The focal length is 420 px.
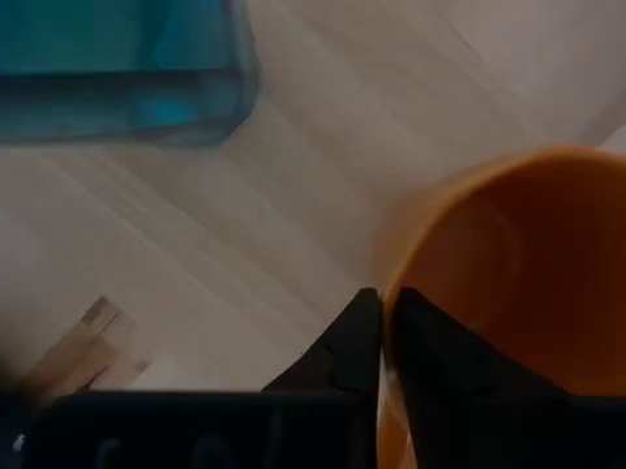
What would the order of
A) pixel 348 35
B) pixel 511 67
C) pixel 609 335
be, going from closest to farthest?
pixel 609 335, pixel 348 35, pixel 511 67

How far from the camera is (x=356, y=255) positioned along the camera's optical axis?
0.651ft

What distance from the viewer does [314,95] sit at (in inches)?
7.40

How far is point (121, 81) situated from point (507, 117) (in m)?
0.172

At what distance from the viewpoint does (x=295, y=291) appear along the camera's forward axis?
201 mm

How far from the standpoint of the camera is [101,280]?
0.661ft

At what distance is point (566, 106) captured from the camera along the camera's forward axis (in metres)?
0.228

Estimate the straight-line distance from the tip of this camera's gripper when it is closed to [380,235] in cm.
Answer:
9.2

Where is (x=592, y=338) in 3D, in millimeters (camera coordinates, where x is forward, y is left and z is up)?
(135, -95, -35)

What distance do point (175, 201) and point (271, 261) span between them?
51 millimetres

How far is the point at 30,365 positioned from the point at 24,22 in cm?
18.0

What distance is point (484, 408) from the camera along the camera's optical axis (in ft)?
0.166

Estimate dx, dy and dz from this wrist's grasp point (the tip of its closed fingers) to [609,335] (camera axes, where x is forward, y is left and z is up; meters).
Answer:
(0.022, -0.078, -0.013)

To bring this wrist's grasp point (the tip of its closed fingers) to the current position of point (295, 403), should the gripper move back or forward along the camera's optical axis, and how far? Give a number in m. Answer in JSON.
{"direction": "back", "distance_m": 0.073}

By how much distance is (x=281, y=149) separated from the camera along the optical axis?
0.629ft

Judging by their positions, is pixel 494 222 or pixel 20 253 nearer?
pixel 494 222

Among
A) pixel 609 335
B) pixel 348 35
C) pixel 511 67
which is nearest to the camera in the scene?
pixel 609 335

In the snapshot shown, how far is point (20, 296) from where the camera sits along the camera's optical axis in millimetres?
247

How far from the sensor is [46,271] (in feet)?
0.802

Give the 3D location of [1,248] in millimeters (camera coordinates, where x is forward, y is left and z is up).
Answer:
(244, 170, -8)

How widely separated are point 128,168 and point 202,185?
0.033 metres

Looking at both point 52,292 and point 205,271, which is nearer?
point 205,271

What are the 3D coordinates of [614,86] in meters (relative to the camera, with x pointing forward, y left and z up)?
(0.226, -0.172, 0.084)

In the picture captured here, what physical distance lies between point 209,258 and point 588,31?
0.778ft

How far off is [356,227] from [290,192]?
35mm

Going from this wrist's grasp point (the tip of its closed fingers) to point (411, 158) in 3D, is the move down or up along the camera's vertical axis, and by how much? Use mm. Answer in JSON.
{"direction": "up", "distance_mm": 55}
